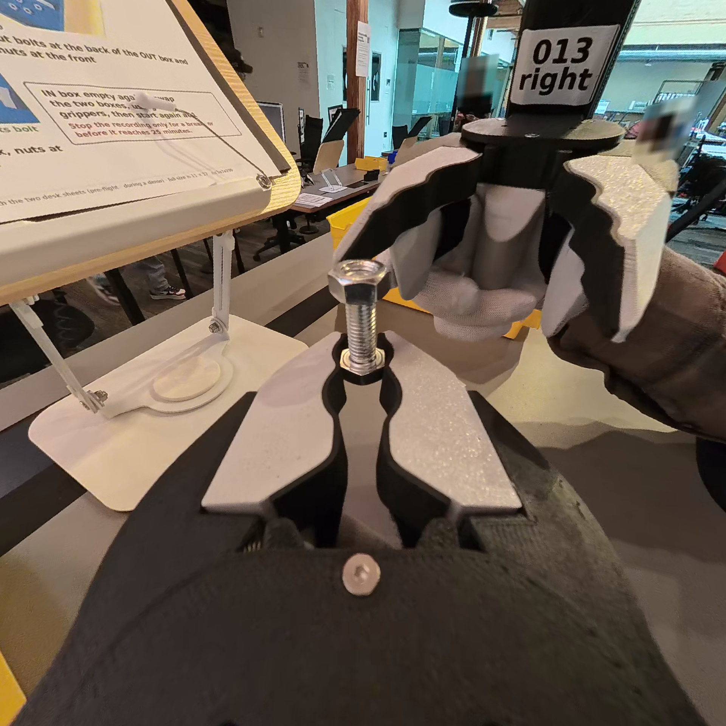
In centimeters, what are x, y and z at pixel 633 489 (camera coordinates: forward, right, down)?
(24.7, 21.9, 10.3)

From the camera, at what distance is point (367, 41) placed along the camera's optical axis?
349.5cm

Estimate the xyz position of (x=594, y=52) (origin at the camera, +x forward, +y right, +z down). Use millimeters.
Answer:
(139, 105, -141)

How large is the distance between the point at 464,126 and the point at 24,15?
27.2cm

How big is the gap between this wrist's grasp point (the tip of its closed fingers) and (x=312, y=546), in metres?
0.15

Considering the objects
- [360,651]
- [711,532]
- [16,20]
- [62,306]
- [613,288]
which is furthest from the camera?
[62,306]

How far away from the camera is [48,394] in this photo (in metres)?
0.30

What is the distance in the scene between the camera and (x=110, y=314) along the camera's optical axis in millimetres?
2354

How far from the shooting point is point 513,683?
0.127ft

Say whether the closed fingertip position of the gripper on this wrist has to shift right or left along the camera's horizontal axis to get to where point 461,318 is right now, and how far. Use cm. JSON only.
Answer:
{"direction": "right", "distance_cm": 5.8}

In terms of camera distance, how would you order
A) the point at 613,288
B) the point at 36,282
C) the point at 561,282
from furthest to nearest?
the point at 36,282
the point at 561,282
the point at 613,288

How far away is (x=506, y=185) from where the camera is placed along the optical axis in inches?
6.00

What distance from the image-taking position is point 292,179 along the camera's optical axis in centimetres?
29.2

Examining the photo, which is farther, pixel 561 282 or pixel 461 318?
pixel 461 318

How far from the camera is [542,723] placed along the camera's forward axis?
0.119ft

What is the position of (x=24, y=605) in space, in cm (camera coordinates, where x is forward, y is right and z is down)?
(18.2, -20.2, 14.4)

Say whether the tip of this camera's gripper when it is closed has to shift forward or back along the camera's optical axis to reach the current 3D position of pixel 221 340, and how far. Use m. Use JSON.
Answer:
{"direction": "forward", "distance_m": 0.219}

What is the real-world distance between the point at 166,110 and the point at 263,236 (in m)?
3.87

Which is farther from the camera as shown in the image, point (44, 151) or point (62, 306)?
point (62, 306)

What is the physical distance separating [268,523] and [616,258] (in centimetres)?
10.4

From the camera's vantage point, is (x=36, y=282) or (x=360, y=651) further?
(x=36, y=282)

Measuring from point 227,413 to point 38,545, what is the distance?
0.24m

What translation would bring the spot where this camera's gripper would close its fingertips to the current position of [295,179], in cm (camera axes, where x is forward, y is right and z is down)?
(15.2, -6.6, -16.7)

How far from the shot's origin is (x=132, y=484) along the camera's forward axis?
23.4 cm

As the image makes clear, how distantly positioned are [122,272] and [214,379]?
349.9 centimetres

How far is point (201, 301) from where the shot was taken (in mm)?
442

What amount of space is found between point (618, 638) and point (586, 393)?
34.7 cm
